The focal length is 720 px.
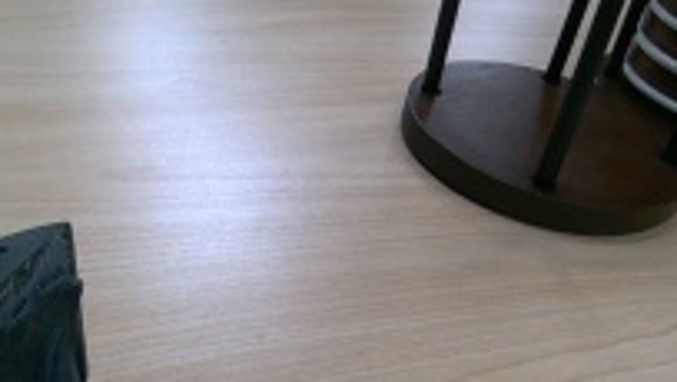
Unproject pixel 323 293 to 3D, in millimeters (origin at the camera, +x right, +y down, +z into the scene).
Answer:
(-4, 28, 192)

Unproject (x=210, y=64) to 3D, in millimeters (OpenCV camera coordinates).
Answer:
(-52, -51, 298)

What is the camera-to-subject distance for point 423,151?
25.7 cm

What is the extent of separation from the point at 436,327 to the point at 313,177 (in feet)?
0.240

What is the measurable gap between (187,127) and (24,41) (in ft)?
0.283

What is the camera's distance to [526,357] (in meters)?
0.185

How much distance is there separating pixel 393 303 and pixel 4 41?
0.192 meters

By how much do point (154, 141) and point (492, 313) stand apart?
123mm

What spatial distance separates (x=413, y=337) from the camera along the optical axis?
0.184 meters

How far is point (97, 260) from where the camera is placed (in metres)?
0.186

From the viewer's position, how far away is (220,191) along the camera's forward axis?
224mm

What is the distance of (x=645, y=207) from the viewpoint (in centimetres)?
24.0

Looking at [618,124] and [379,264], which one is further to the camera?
[618,124]

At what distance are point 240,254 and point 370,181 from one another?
0.204ft

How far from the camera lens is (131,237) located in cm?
19.7

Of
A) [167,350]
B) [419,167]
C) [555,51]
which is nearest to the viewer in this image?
[167,350]

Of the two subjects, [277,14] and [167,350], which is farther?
[277,14]

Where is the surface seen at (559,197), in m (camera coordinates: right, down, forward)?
(0.071, 0.002, 0.234)

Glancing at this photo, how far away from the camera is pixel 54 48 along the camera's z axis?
0.286m

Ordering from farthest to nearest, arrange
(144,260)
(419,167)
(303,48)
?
(303,48)
(419,167)
(144,260)

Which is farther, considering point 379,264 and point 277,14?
point 277,14

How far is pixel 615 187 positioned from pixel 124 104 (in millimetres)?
173

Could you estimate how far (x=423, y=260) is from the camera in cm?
21.2
